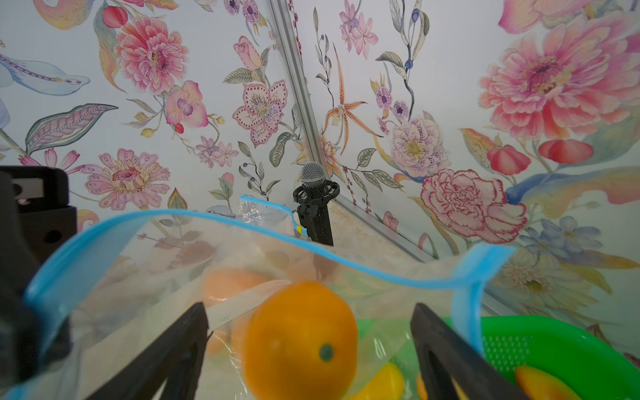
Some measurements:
In camera coordinates, the mango at column 541, row 385 has a depth of 261 mm.
For alignment with the mango at column 541, row 385, the direction of travel is right.
